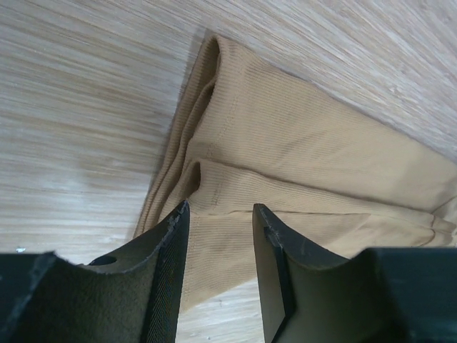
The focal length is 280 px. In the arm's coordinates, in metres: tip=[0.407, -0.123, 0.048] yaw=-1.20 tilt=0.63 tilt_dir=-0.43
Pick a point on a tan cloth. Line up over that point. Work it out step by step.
Tan cloth: at (259, 136)
Where the gripper would land: (202, 185)
Error right in the image ≈ 0.041 m
Error up in the image ≈ 0.024 m
Image right, in the arm's axes = (cos(yaw), sin(yaw)) = (cos(-1.20), sin(-1.20)) = (0.362, -0.932)
Image up, in the arm's axes = (-sin(yaw), cos(yaw)) = (0.932, 0.362)
Move = error right × image right + error up × image up = 0.041 × (0.362, -0.932) + 0.024 × (0.932, 0.362) = (0.037, -0.030) m
Target = tip + move = (0.407, -0.123) + (0.037, -0.030) = (0.444, -0.153) m
Length of the move = √(0.037² + (-0.030)²) = 0.048 m
Already lined up (within 0.02 m)? 0.048 ≥ 0.02, so no
